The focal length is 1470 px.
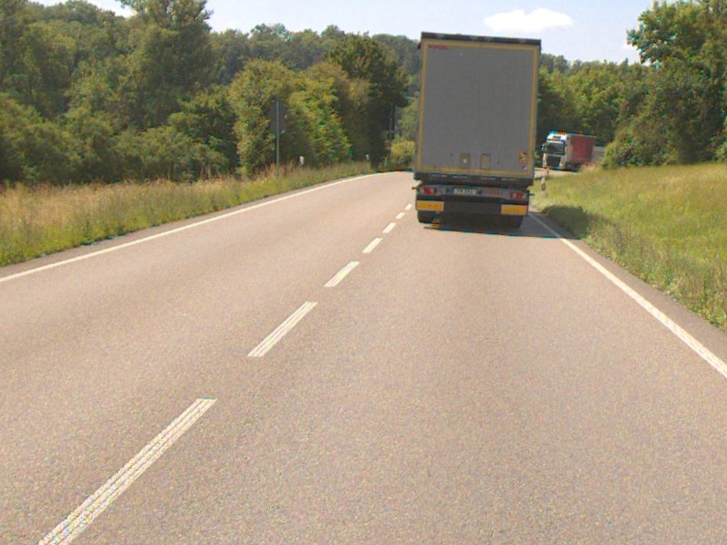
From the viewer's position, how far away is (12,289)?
1558 centimetres

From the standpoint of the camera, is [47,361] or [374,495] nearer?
[374,495]

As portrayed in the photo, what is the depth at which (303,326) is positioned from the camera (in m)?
12.8

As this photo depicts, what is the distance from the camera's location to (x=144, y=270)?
705 inches

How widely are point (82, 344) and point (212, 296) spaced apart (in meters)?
3.74

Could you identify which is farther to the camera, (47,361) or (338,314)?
(338,314)

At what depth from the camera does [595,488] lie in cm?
676

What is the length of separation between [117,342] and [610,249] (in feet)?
48.1

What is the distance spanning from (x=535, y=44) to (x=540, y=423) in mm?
22540

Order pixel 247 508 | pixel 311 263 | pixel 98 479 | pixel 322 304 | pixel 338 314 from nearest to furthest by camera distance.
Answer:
pixel 247 508, pixel 98 479, pixel 338 314, pixel 322 304, pixel 311 263

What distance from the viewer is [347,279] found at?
17609 mm

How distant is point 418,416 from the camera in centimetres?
863

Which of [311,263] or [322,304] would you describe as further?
[311,263]

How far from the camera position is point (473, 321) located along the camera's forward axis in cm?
1350

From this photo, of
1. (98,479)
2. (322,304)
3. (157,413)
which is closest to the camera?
(98,479)

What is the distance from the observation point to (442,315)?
14.0 m

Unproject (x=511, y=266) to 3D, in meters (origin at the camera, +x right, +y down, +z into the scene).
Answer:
(2.06, -0.08, 20.44)

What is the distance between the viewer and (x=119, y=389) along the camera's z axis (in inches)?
373

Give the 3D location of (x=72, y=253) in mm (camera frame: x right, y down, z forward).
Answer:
(-3901, -259, 20495)

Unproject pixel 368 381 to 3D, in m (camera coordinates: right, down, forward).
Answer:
(0.04, 0.69, 9.91)

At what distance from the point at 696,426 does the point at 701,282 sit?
7928mm

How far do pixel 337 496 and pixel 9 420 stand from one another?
2583mm

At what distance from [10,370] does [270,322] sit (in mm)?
3245
